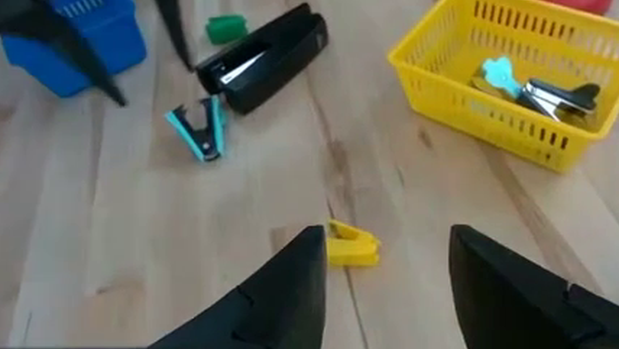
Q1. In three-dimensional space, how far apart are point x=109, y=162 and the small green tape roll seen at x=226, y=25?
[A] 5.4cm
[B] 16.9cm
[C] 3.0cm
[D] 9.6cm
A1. B

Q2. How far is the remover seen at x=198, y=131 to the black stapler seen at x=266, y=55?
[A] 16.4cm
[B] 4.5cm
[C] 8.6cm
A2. C

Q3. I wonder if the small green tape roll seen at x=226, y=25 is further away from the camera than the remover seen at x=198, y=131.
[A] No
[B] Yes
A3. B

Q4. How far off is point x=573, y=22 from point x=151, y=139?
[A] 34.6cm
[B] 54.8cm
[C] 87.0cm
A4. A

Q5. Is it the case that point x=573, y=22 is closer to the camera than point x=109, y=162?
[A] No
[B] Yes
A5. B

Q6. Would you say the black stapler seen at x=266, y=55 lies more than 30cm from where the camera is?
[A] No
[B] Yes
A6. B

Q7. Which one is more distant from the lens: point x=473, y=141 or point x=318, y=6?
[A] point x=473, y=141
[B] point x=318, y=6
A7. B

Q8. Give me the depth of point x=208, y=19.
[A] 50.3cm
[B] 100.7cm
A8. A

